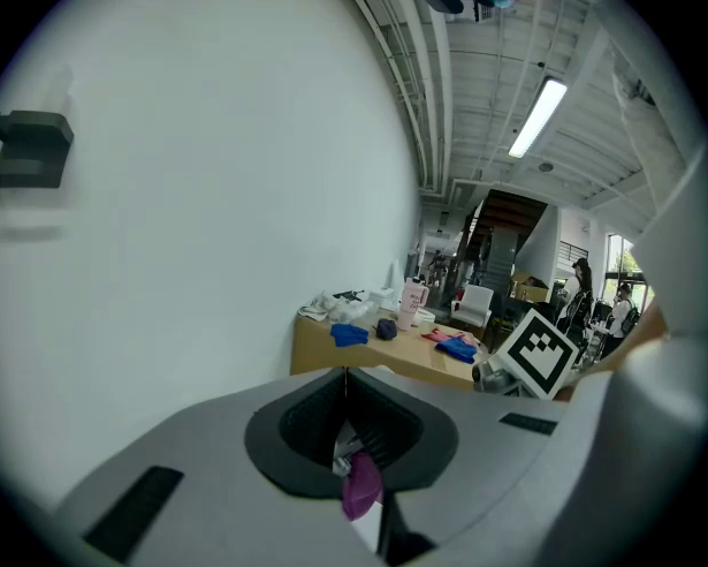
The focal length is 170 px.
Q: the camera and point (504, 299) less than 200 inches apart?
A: yes
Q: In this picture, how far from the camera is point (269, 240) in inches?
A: 20.3
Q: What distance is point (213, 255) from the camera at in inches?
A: 14.3
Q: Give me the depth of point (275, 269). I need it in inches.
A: 22.4
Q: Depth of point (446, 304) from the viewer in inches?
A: 134.3
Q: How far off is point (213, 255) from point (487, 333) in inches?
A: 137.0
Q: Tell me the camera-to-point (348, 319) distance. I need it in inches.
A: 29.4
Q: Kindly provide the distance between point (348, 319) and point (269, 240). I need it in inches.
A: 17.7
